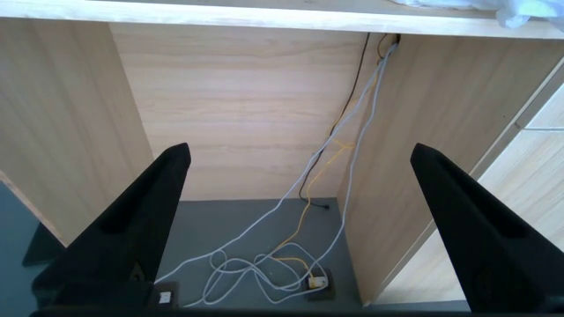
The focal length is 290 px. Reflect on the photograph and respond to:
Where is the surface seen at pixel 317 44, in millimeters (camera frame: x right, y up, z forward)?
(94, 351, 832)

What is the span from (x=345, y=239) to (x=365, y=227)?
206 mm

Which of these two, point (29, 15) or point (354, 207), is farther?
point (354, 207)

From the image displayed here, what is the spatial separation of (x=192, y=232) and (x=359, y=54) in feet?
2.948

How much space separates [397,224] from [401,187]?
103mm

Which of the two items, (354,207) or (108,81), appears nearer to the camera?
(108,81)

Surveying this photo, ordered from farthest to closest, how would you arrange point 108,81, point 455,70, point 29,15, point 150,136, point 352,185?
point 352,185 → point 150,136 → point 108,81 → point 455,70 → point 29,15

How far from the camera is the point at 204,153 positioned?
1097 millimetres

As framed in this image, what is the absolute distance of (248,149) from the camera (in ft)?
3.601

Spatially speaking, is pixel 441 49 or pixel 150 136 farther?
pixel 150 136

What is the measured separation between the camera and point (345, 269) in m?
1.147

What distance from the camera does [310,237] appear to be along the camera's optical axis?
3.983 feet

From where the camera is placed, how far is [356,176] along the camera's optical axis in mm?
1101

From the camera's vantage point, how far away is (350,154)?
1.151 meters

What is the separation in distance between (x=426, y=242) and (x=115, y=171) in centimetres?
81.5

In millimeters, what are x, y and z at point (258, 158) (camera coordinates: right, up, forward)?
(-97, 39, 1137)

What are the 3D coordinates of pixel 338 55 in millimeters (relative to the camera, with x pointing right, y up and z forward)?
(158, 330, 857)

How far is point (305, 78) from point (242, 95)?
20.1 centimetres

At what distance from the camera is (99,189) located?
73.9cm

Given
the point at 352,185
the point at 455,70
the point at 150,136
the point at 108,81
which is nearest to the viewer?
the point at 455,70

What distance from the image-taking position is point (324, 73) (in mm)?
896

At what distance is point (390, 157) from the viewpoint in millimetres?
852

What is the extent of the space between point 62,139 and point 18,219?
2.622 feet
